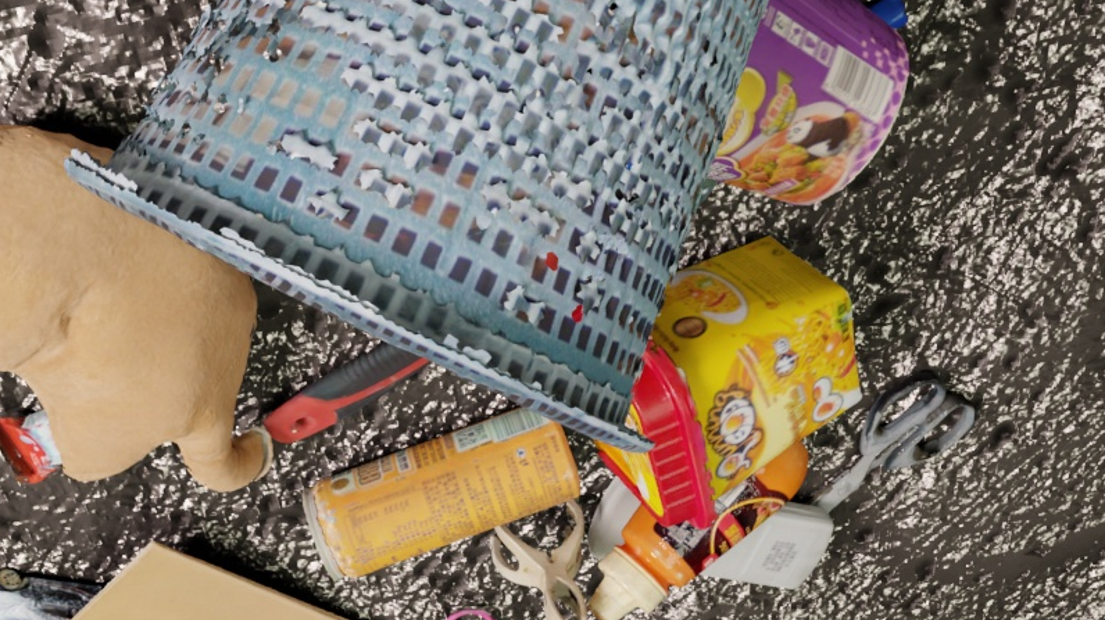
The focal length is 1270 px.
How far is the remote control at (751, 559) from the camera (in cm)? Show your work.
Opposite edges: (594, 517), (826, 551)
Physical span across the line of sight ≈ 14.4 cm
Span in pixels = sqrt((826 - 594)^2 + (551 - 517)^2) = 234 px
Distance from the camera = focal length * physical span / span in pixels = 1270 * 14.4 / 234 = 78.2 cm
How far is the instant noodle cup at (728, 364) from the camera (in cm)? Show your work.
Opposite edges: (610, 469), (837, 283)
Physical span across the line of sight ≈ 15.1 cm
Span in pixels = sqrt((837 - 610)^2 + (469 - 283)^2) = 293 px
Distance from the camera = focal length * physical span / span in pixels = 1270 * 15.1 / 293 = 65.5 cm
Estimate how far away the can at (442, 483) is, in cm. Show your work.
Opposite edges: (313, 537), (569, 444)
Physical span across the line of sight ≈ 15.0 cm
Span in pixels = sqrt((569 - 313)^2 + (537 - 444)^2) = 272 px
Distance from the camera = focal length * physical span / span in pixels = 1270 * 15.0 / 272 = 70.0 cm
